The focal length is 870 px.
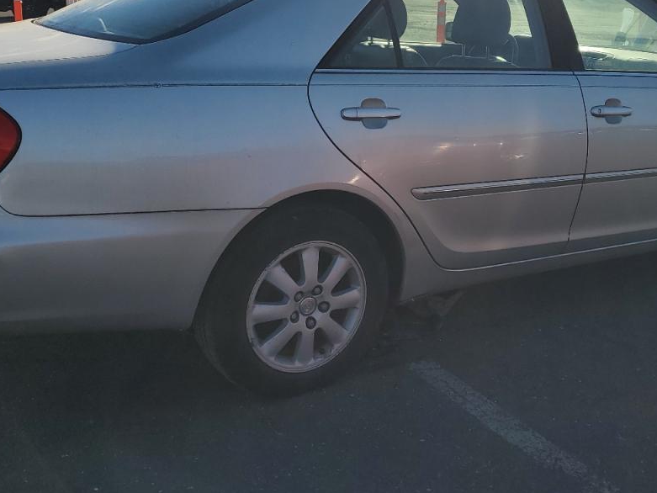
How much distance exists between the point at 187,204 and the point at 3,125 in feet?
1.86

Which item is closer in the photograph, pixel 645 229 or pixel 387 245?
pixel 387 245

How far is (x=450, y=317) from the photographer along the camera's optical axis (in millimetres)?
3915

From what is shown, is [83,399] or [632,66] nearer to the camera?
[83,399]

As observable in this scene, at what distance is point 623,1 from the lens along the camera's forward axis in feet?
12.8

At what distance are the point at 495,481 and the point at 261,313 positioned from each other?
0.92 metres

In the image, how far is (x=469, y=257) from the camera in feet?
11.2

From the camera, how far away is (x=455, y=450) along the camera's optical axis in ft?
9.33

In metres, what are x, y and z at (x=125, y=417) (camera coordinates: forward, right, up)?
(2.98, -0.68, -0.57)

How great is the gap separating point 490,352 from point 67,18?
218cm

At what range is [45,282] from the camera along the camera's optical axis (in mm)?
2587

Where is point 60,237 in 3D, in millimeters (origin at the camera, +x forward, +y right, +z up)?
(2563, -777, 27)

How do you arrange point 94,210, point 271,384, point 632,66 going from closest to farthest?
point 94,210 → point 271,384 → point 632,66

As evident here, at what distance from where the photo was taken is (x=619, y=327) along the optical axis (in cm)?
385

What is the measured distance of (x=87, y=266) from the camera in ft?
8.61

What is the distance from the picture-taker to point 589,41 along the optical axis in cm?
372

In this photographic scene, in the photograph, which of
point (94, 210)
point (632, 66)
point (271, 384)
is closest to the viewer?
point (94, 210)

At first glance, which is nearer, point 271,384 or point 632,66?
point 271,384

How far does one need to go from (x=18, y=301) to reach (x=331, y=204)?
105 centimetres

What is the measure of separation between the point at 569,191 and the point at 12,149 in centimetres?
216

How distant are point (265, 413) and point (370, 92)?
1.17 meters

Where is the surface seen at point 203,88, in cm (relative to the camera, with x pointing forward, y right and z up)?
(270, -39, 49)

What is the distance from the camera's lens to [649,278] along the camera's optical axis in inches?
176
